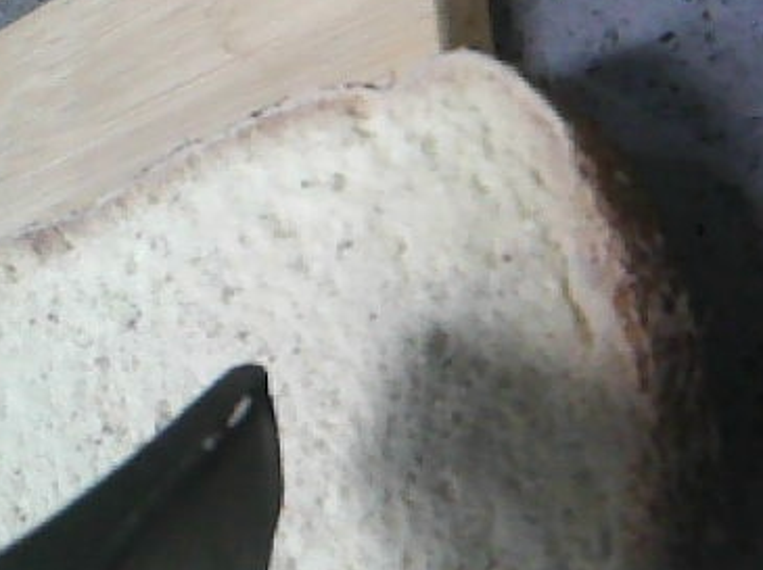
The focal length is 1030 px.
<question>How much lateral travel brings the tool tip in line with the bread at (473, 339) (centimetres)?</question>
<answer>left by 1 centimetre</answer>
